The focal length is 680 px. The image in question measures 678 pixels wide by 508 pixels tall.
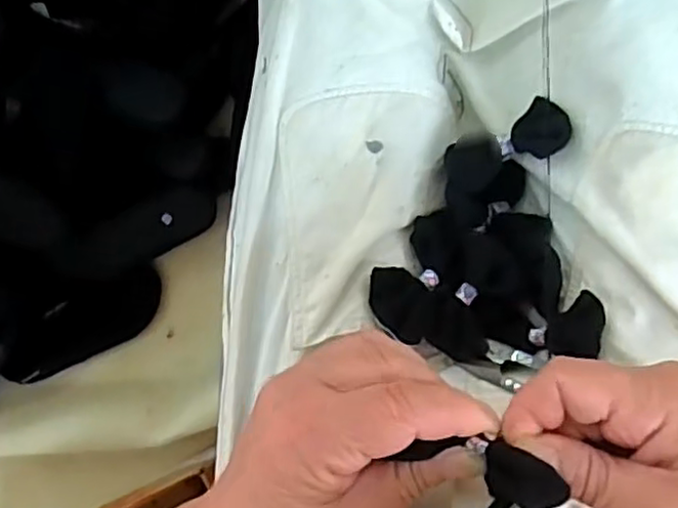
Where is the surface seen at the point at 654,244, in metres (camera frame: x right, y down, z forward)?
(0.166, -0.005, 0.361)

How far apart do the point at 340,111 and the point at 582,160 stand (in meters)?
0.143

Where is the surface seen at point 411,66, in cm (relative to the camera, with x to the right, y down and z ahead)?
(4.5, -11.8, 42.9)

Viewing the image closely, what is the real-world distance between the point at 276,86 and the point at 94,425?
59.8cm

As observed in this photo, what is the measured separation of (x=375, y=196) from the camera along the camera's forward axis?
406mm

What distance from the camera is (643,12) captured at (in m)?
0.364

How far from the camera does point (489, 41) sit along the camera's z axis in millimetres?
427

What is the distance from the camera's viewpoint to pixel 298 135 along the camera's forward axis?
1.359 feet

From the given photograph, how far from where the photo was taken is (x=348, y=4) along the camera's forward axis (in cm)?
40.9

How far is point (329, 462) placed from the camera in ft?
0.784

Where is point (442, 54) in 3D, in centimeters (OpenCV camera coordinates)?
(6.8, -13.0, 44.8)

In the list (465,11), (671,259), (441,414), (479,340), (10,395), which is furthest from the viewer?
(10,395)

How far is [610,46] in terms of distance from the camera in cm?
37.5

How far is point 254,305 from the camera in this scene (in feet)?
1.376

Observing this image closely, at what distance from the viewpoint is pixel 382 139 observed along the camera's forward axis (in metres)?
0.407

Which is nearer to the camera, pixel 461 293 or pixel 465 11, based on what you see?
pixel 461 293

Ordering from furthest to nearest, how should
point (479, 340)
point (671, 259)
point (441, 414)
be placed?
point (479, 340) → point (671, 259) → point (441, 414)

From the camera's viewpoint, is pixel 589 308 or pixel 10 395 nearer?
pixel 589 308

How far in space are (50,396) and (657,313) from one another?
29.62 inches

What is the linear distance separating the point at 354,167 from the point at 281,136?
0.050 meters

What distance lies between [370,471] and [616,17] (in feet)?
0.902

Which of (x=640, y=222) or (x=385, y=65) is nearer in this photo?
(x=640, y=222)

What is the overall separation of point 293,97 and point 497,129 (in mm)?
127
